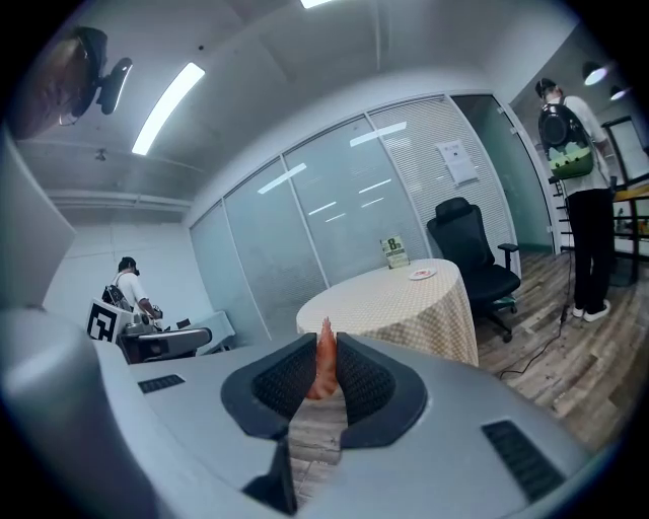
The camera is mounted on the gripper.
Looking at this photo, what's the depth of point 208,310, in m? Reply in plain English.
Point 208,310 sits about 2.16 meters away.
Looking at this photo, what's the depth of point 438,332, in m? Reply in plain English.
Looks like 0.45 meters.
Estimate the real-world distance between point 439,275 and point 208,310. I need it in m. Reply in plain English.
Looks like 3.07 meters.
